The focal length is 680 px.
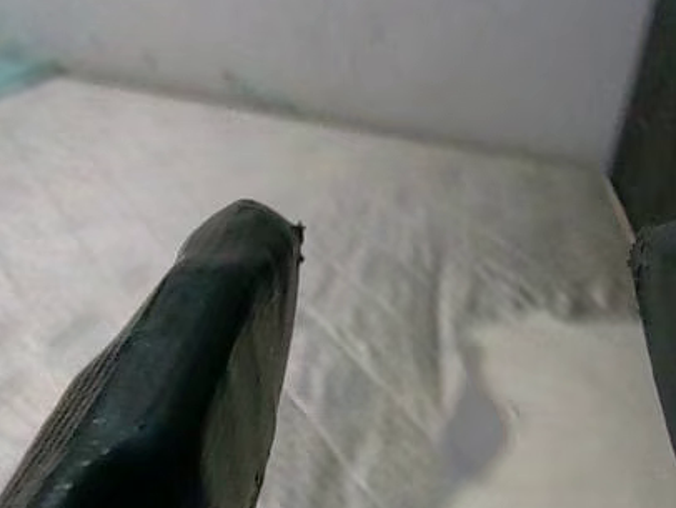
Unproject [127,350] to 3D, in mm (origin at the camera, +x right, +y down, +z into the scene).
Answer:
(-19, 9, 66)

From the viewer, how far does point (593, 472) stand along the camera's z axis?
0.449 m

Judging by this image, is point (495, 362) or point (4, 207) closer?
point (495, 362)

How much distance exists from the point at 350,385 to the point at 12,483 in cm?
68.9

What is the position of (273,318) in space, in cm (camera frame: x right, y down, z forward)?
(-0.8, 0.8, 8.8)

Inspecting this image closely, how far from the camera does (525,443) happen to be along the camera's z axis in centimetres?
49.0

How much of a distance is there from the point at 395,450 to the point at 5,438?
1.135 ft

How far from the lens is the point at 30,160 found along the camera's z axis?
1140 mm

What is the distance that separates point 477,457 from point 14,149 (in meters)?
0.980

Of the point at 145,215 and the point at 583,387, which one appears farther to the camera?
the point at 145,215

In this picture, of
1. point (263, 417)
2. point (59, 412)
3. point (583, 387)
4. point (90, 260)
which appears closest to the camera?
point (59, 412)

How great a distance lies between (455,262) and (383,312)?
6.94 inches

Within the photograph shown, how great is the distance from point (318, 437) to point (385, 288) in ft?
0.909

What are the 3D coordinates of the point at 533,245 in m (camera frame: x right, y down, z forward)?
(0.306, -0.012, 1.041)

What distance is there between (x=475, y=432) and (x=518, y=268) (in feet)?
1.578

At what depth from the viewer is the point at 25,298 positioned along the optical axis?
2.702ft

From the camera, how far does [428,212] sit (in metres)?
1.109

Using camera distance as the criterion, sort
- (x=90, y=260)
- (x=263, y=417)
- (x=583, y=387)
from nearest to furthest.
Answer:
(x=263, y=417) → (x=583, y=387) → (x=90, y=260)

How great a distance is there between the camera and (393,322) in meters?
0.843

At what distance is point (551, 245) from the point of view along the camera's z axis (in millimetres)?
1046

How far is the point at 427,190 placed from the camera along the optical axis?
118.9 centimetres

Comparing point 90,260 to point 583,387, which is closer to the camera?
point 583,387

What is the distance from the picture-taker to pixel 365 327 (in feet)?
2.715
